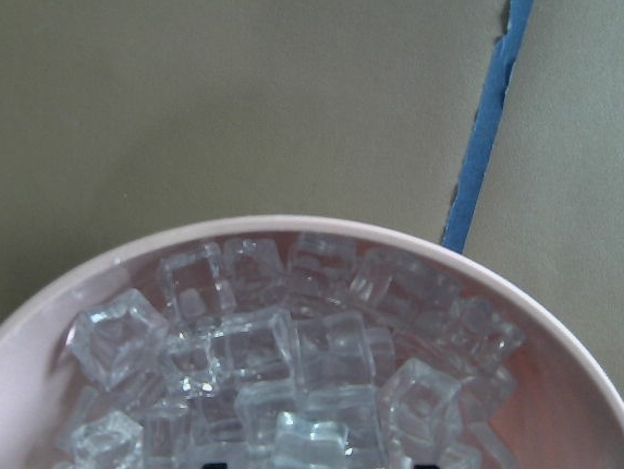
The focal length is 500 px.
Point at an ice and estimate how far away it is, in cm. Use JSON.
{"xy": [112, 336], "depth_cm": 16.8}
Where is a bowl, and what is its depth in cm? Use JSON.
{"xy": [8, 405], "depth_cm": 15.8}
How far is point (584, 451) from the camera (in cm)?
14.8
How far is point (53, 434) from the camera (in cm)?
18.9
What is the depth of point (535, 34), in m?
0.204
